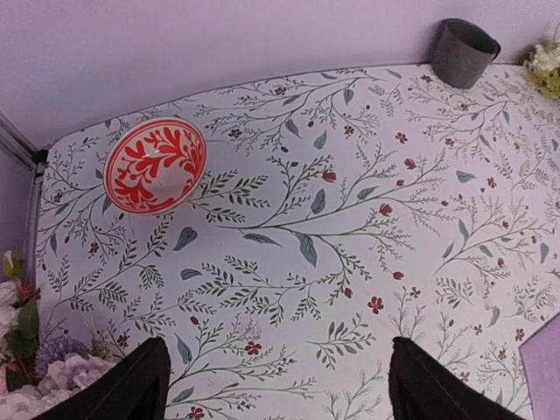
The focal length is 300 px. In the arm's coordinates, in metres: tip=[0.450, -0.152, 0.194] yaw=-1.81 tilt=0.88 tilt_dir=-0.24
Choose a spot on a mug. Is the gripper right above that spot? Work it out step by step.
Mug: at (465, 50)
Spot straight below the gripper: (279, 343)
Offset right in the image ≈ 0.266 m
Offset up in the image ≈ 0.347 m
Image right, in the arm's axes = (cos(yaw), sin(yaw)) = (cos(-1.81), sin(-1.81)) = (-0.237, -0.972)
Image up, in the arm's axes = (-sin(yaw), cos(yaw)) = (0.972, -0.237)
Move = offset right × image right + offset up × image up = 0.266 × (-0.237, -0.972) + 0.347 × (0.972, -0.237) = (0.274, -0.341) m
Target = tip + move = (0.450, -0.152) + (0.274, -0.341) = (0.724, -0.493) m
Distance to move = √(0.274² + (-0.341)²) = 0.437 m
Lined up (within 0.02 m)? 0.437 ≥ 0.02, so no
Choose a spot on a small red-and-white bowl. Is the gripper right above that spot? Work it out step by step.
Small red-and-white bowl: at (154, 166)
Spot straight below the gripper: (279, 343)
Offset right in the image ≈ -0.145 m
Offset up in the image ≈ 0.186 m
Image right, in the arm's axes = (cos(yaw), sin(yaw)) = (cos(-1.81), sin(-1.81)) = (-0.237, -0.972)
Image up, in the arm's axes = (-sin(yaw), cos(yaw)) = (0.972, -0.237)
Move = offset right × image right + offset up × image up = -0.145 × (-0.237, -0.972) + 0.186 × (0.972, -0.237) = (0.215, 0.097) m
Target = tip + move = (0.450, -0.152) + (0.215, 0.097) = (0.665, -0.055) m
Distance to move = √(0.215² + 0.097²) = 0.236 m
Lined up (within 0.02 m)? 0.236 ≥ 0.02, so no
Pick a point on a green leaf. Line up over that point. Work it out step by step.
Green leaf: at (318, 206)
Spot straight below the gripper: (279, 343)
Offset right in the image ≈ 0.042 m
Offset up in the image ≈ 0.142 m
Image right, in the arm's axes = (cos(yaw), sin(yaw)) = (cos(-1.81), sin(-1.81)) = (-0.237, -0.972)
Image up, in the arm's axes = (-sin(yaw), cos(yaw)) = (0.972, -0.237)
Move = offset right × image right + offset up × image up = 0.042 × (-0.237, -0.972) + 0.142 × (0.972, -0.237) = (0.128, -0.074) m
Target = tip + move = (0.450, -0.152) + (0.128, -0.074) = (0.578, -0.226) m
Distance to move = √(0.128² + (-0.074)²) = 0.148 m
Lined up already (within 0.02 m)? 0.148 ≥ 0.02, so no
